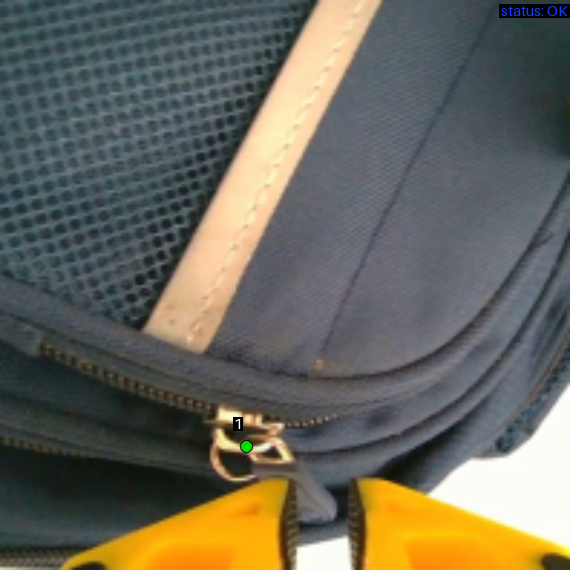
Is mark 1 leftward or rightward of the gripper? Left.
